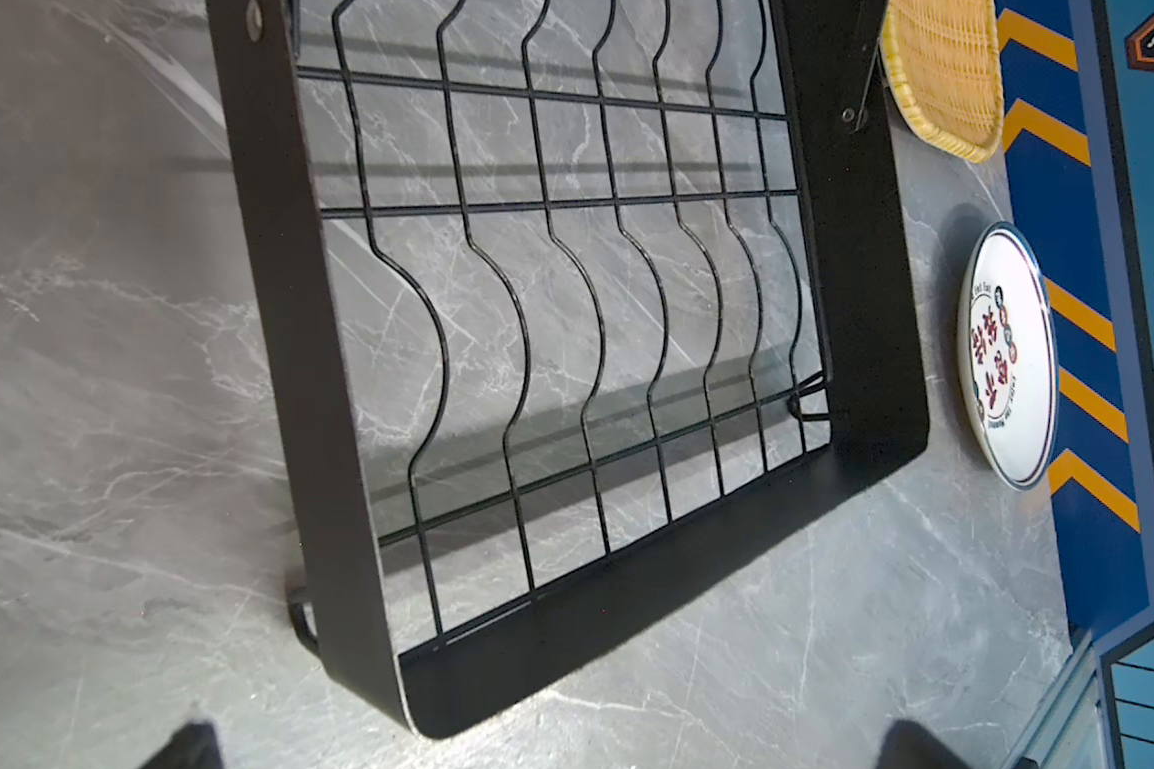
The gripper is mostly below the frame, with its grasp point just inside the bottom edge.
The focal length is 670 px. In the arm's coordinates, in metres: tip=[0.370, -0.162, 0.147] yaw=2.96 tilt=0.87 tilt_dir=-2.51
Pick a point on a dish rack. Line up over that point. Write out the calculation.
Dish rack: pixel (569, 200)
Going straight down, the gripper lands at: (276, 609)
Error right in the picture ≈ 0.104 m
Error up in the picture ≈ 0.139 m
Picture right, in the arm's axes = (cos(yaw), sin(yaw)) = (cos(2.96), sin(2.96)) = (-0.984, 0.181)
Picture up, in the arm's axes = (-sin(yaw), cos(yaw)) = (-0.181, -0.984)
Move = error right · picture right + error up · picture up = 0.104 · (-0.984, 0.181) + 0.139 · (-0.181, -0.984) = (-0.127, -0.118) m
New position = tip + move = (0.370, -0.162) + (-0.127, -0.118) = (0.243, -0.280) m
Length of the move = √((-0.127)² + (-0.118)²) = 0.173 m
Lined up before the move (within 0.02 m)? 0.173 ≥ 0.02, so no
